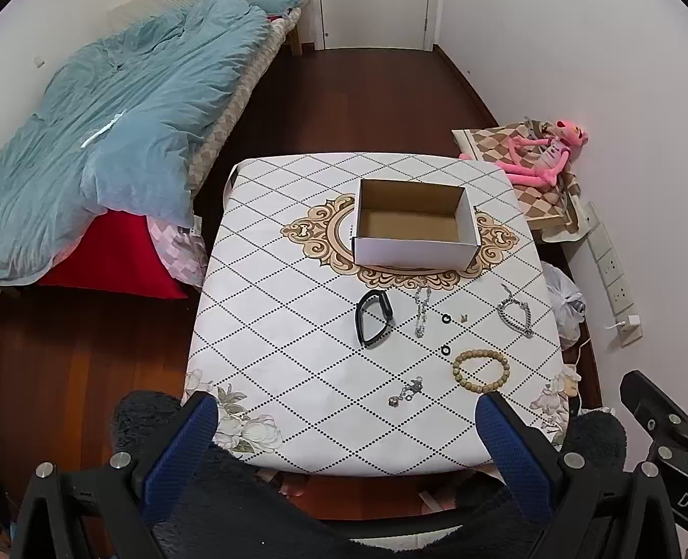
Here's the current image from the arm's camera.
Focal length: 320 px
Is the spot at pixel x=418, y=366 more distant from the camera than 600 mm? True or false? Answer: False.
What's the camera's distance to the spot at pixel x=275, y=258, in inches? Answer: Approximately 19.6 in.
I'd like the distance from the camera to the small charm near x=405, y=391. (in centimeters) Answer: Approximately 38.8 cm.
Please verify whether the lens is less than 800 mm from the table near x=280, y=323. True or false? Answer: True.
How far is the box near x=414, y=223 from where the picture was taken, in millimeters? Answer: Approximately 521 mm.
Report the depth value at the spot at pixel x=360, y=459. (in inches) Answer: Approximately 13.6 in.
